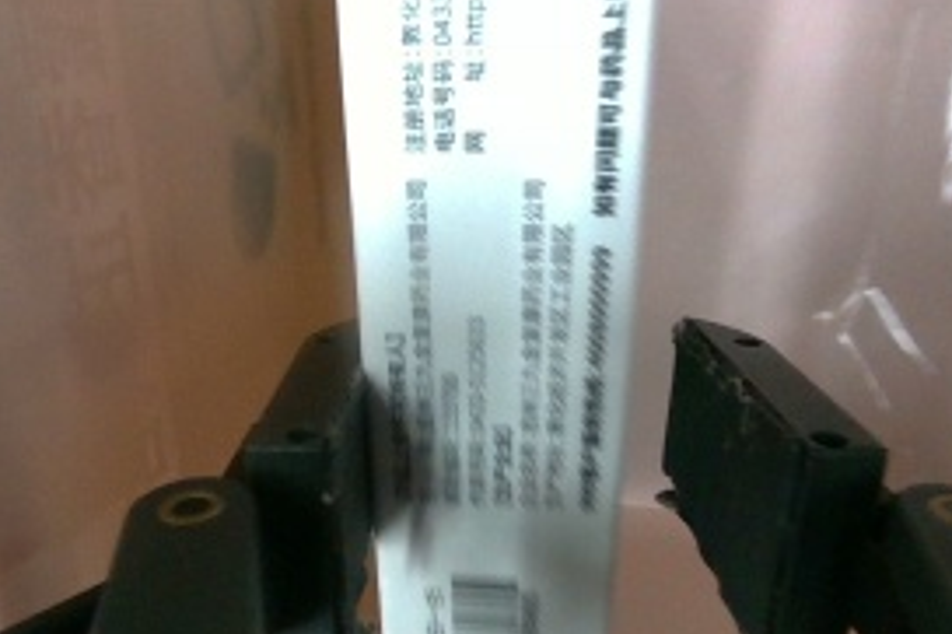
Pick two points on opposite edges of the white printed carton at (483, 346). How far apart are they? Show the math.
Real size ≈ 2.8 cm
Opposite edges: (362, 346), (628, 346)
Size in pixels = 628 − 362 = 266 px
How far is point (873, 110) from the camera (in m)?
0.15
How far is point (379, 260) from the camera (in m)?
0.08
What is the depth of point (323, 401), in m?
0.08
